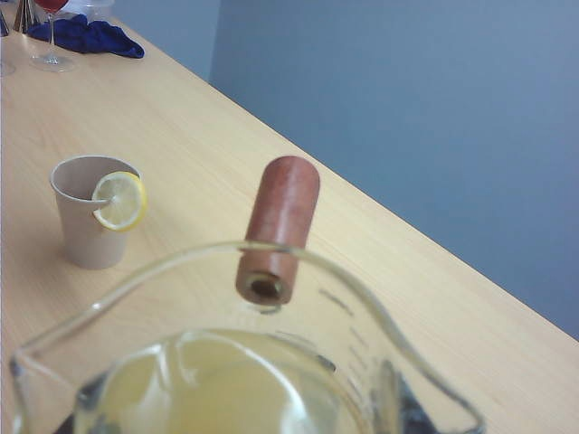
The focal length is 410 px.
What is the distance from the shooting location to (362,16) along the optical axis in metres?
1.75

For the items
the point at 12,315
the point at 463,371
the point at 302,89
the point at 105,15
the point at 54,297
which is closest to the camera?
the point at 12,315

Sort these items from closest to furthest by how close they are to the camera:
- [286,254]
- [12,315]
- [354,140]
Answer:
[286,254], [12,315], [354,140]

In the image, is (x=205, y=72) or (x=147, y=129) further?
(x=205, y=72)

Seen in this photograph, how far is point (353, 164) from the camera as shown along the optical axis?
203.0 centimetres

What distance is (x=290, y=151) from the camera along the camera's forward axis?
2.412 ft

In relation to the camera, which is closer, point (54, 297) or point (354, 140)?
point (54, 297)

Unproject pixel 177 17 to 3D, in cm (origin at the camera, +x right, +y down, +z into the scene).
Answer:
(-64.5, -109.3, 228.1)

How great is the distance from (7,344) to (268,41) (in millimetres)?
2142

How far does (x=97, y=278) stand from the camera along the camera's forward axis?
0.40 metres

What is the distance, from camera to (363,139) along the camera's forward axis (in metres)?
1.94

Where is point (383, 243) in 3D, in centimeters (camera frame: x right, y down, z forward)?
(12.7, 4.0, 59.0)

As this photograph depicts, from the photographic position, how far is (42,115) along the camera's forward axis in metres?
0.60

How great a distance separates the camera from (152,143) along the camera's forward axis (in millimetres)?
625

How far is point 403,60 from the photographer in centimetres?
167.5

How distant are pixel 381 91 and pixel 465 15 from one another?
0.44 m

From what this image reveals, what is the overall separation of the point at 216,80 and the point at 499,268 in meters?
1.97

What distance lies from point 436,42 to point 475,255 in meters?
0.86

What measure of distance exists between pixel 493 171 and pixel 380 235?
1160 millimetres

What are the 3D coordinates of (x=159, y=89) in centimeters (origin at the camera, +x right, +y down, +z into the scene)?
(-25.6, -23.8, 78.3)

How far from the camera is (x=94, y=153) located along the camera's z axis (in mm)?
565

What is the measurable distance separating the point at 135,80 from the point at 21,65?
0.605ft

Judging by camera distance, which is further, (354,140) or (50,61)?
(354,140)
